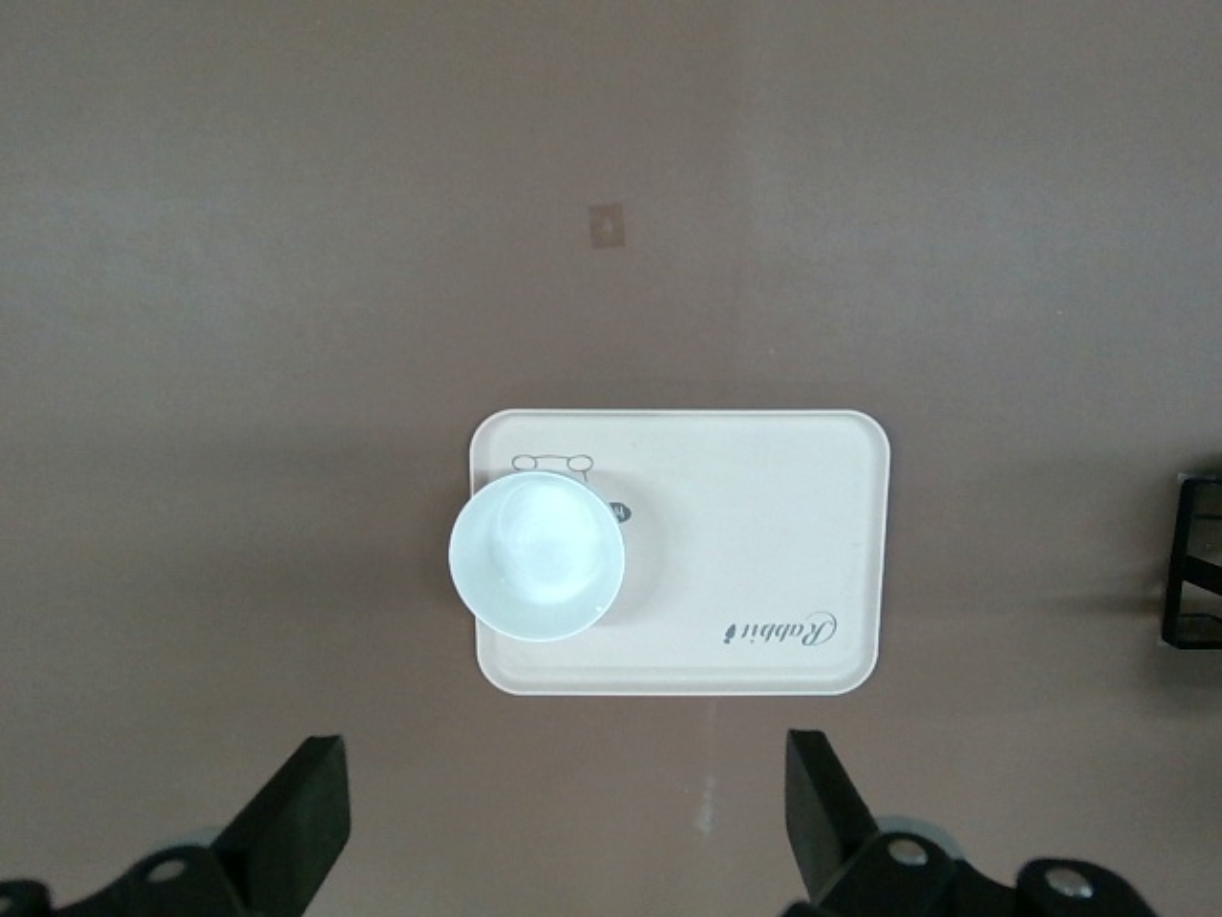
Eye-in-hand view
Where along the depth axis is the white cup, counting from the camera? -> 0.545m.
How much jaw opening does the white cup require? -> 0.118m.
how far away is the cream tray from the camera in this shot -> 0.554m.
